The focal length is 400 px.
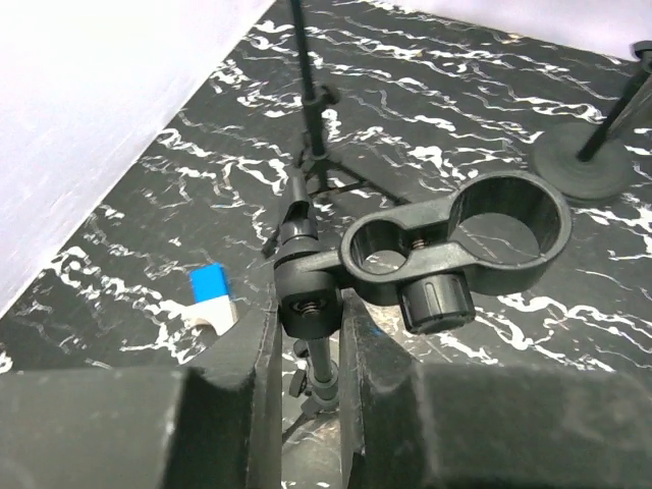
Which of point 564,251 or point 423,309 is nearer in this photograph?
point 423,309

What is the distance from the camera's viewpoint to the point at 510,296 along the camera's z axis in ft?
1.360

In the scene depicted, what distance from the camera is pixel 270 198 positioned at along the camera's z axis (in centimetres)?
49.9

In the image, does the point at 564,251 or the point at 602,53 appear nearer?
the point at 564,251

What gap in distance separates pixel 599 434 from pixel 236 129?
57.1 centimetres

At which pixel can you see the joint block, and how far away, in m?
(309,304), 0.113 m

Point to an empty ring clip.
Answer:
[458,229]

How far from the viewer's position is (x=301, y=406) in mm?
381

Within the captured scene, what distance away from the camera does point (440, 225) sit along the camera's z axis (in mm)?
105

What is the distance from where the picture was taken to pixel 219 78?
0.604 m

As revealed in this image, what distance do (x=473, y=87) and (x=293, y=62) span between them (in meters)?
0.264

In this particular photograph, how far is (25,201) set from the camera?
443 millimetres

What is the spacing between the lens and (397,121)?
0.532 metres

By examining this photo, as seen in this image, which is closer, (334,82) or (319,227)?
(319,227)

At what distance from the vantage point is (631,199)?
0.449 m

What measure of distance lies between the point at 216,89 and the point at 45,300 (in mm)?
368

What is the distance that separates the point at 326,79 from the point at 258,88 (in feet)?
0.332

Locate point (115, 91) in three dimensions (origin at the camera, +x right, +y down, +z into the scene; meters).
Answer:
(-0.250, -0.193, 0.487)

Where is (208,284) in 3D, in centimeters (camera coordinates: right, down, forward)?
(-11.6, 3.9, 41.9)
